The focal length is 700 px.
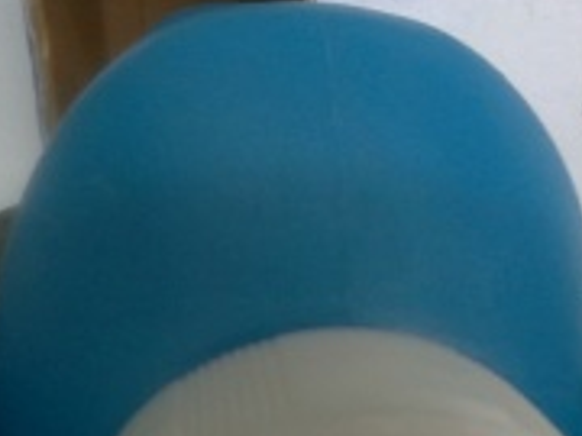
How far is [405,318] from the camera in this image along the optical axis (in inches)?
2.89

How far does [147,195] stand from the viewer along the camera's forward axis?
73 millimetres

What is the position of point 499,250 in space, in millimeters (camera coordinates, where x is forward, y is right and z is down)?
(79, 21, 3)

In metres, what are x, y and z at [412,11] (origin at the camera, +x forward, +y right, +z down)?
(0.414, 0.067, -0.118)

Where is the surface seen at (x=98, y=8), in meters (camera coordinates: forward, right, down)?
(0.373, -0.106, -0.116)

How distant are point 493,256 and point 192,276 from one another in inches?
1.25

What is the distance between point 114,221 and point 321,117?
0.024m

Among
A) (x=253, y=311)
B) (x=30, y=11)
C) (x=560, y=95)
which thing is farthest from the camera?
(x=560, y=95)

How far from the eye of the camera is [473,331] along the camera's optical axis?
0.076 meters

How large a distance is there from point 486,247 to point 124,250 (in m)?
0.038

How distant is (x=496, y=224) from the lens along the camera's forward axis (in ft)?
0.258

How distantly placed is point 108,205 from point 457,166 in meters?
0.037

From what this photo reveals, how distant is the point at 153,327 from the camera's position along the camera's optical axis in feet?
0.236

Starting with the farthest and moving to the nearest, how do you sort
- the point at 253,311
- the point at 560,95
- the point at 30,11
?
the point at 560,95 > the point at 30,11 > the point at 253,311

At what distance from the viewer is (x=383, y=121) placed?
77 millimetres

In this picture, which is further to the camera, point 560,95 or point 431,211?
point 560,95

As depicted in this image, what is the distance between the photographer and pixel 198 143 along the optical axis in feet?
0.241

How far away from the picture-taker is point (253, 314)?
72mm

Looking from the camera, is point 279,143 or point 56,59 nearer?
point 279,143

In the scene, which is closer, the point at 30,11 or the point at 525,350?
the point at 525,350

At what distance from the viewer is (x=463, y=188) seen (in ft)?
0.254

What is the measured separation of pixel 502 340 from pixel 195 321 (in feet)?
0.106
